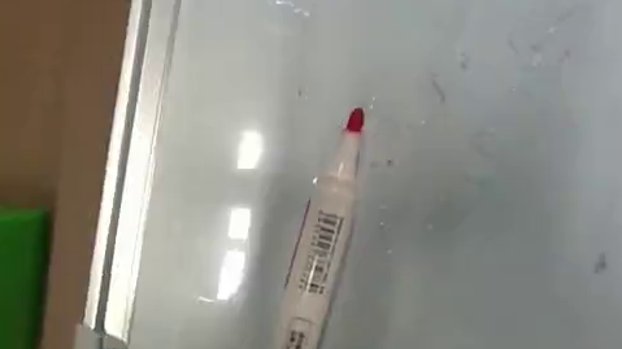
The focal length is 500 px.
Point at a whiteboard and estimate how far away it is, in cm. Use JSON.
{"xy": [497, 180], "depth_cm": 16.1}
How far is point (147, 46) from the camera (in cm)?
16.0
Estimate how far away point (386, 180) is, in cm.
16.2
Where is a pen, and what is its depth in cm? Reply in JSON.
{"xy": [313, 248], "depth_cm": 15.6}
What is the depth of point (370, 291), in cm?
16.6
